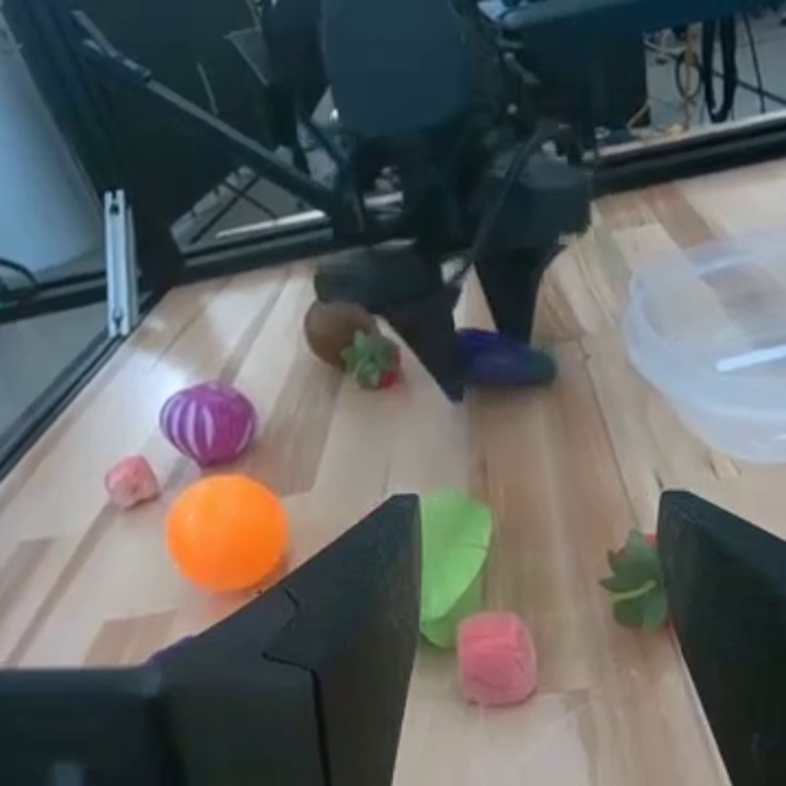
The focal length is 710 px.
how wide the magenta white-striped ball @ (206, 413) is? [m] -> 0.050
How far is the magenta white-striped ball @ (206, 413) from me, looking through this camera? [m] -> 0.408
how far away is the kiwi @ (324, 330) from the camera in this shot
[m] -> 0.491
